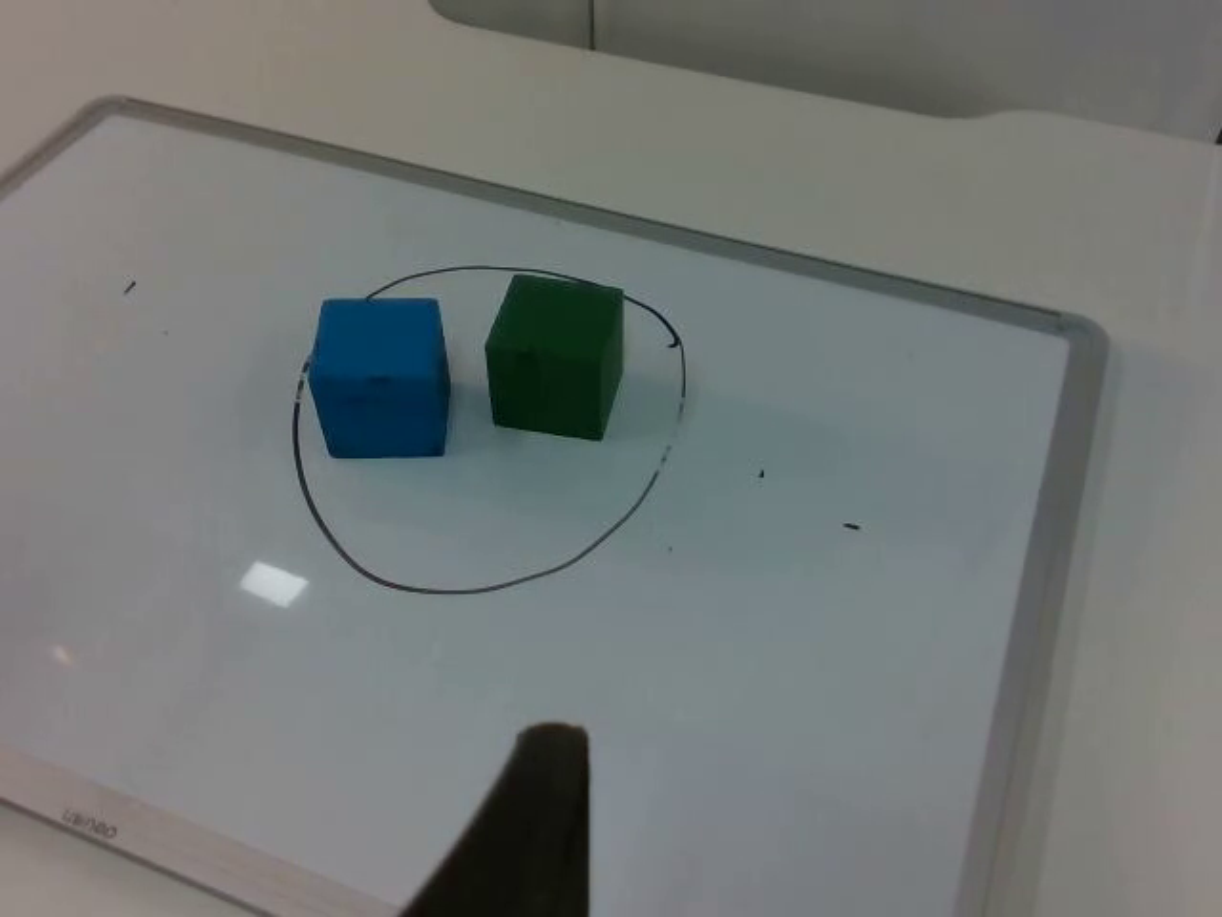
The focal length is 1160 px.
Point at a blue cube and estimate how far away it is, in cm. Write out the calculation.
Pixel: (382, 379)
Endpoints: (379, 300), (379, 457)
Apparent size = 457 - 300 = 157 px
Actual size ≈ 6.6 cm
Depth = focal length * actual size / apparent size = 1160 * 6.6 / 157 = 48.8 cm
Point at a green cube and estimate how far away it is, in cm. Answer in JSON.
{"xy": [556, 356], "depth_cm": 47.3}
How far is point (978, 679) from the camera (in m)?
0.429
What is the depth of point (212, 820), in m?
0.395
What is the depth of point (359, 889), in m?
0.378
